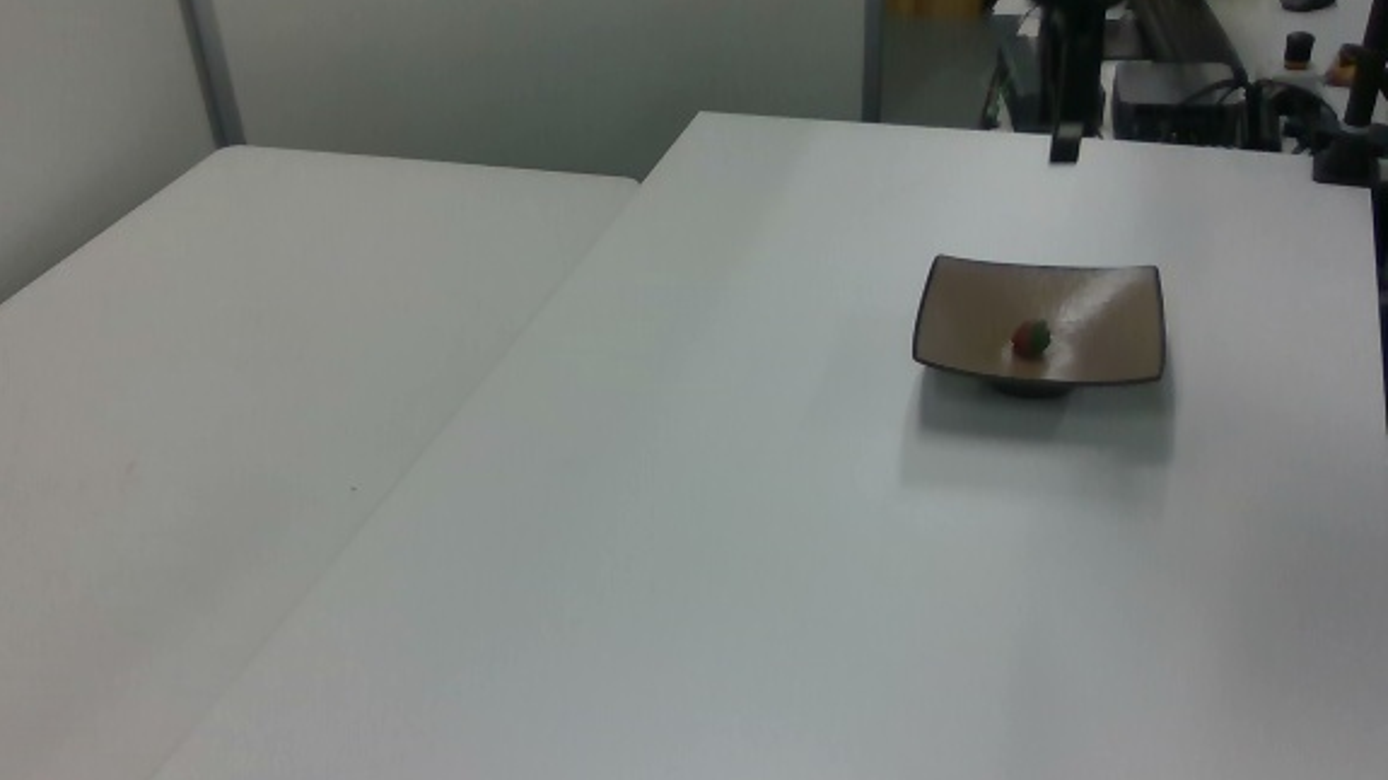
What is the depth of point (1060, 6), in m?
1.10
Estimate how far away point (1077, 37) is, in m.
1.11
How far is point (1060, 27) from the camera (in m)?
1.11
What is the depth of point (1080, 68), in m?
1.10
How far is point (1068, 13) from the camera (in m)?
1.11
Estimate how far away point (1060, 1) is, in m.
1.10
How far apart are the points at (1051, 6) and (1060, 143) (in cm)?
10.3
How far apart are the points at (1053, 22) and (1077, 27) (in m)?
0.02
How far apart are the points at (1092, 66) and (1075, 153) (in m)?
0.07
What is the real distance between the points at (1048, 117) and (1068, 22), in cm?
13.2
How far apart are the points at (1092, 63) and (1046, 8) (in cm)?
5.9
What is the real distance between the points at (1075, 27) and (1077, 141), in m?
0.09
